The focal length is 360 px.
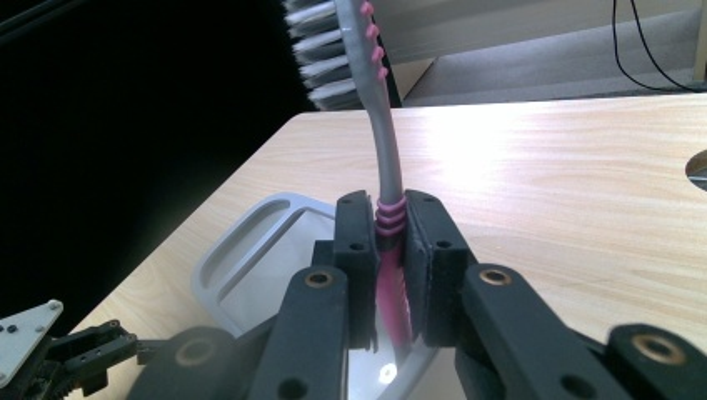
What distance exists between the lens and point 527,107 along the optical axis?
36.0cm

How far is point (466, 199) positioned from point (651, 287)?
0.14 metres

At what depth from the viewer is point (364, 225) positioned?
0.287 feet

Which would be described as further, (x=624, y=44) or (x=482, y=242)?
(x=624, y=44)

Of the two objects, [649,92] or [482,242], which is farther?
[649,92]

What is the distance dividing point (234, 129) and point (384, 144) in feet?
4.17

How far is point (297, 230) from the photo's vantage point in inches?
8.26

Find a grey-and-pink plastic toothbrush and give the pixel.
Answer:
(386, 157)

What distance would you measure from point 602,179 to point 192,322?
379 mm

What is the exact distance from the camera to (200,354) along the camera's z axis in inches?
2.21

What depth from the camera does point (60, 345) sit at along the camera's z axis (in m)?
0.28

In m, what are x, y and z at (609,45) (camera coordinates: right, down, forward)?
(1.039, -0.622, 1.455)

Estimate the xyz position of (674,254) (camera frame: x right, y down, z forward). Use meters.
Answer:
(0.183, 0.031, 0.205)

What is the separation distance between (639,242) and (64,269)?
1.24 metres

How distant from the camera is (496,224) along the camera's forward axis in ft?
0.91

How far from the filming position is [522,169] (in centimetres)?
30.4

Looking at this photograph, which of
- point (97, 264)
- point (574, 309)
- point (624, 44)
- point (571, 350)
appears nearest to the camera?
point (571, 350)

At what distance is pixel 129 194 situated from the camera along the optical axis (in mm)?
1065
